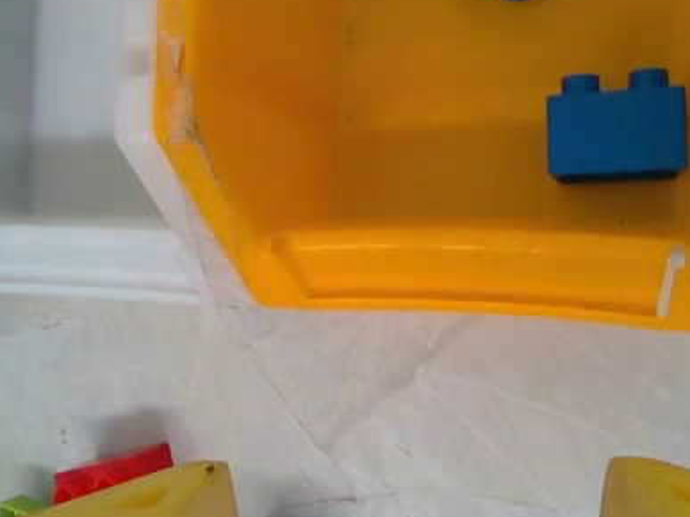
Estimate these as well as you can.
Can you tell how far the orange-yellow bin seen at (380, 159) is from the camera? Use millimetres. 210 millimeters.
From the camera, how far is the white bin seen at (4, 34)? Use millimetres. 248 millimeters.
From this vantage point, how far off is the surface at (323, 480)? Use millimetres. 222 millimeters.
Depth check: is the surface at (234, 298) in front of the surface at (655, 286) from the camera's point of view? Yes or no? No.
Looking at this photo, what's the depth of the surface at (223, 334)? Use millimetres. 235 millimeters.
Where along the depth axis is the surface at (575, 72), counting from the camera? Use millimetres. 189 millimeters.
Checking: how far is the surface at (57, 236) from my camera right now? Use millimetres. 203 millimeters.
